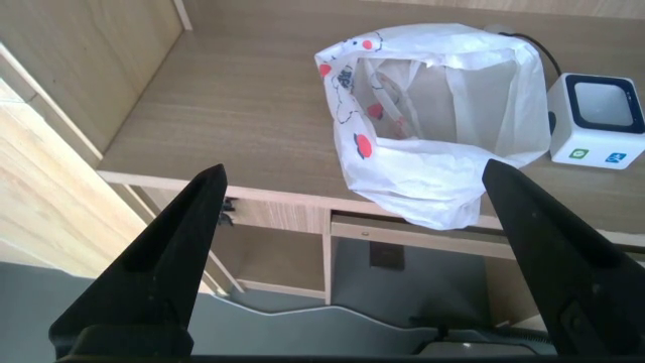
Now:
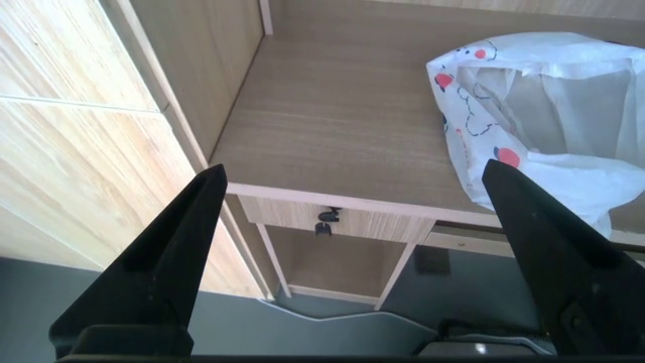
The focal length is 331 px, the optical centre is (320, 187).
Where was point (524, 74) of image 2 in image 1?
[429, 65]
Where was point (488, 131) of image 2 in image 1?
[350, 118]
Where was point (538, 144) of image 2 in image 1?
[429, 134]
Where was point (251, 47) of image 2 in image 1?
[164, 43]
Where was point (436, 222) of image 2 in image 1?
[332, 211]
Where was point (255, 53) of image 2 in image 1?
[170, 49]
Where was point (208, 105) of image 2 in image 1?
[98, 97]
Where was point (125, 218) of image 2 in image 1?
[46, 211]
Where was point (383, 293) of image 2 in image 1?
[326, 287]
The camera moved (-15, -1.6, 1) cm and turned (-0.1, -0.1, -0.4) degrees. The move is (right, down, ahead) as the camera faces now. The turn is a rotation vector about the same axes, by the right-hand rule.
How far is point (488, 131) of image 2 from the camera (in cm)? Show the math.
In image 1: (350, 118)
Lens distortion: small
Without the rotation = (350, 118) rotated by (0.1, 0.1, 0.4) degrees = (351, 118)
Parallax in x = 351 − 488 = -137 px
Pixels from centre = 351 − 320 = 31 px
Depth = (focal length × move right − pixels from centre × move ahead) / parallax = (331 × (-15) − 31 × 1) / (-137) = (-4965 − 31) / (-137) = -4996 / (-137) = 36.5 cm
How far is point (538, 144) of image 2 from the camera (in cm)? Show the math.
In image 1: (429, 134)
Lens distortion: small
Without the rotation = (429, 134) rotated by (0.1, 0.1, 0.4) degrees = (430, 134)
Parallax in x = 430 − 538 = -108 px
Pixels from centre = 430 − 320 = 110 px
Depth = (focal length × move right − pixels from centre × move ahead) / parallax = (331 × (-15) − 110 × 1) / (-108) = (-4965 − 110) / (-108) = -5075 / (-108) = 47.0 cm
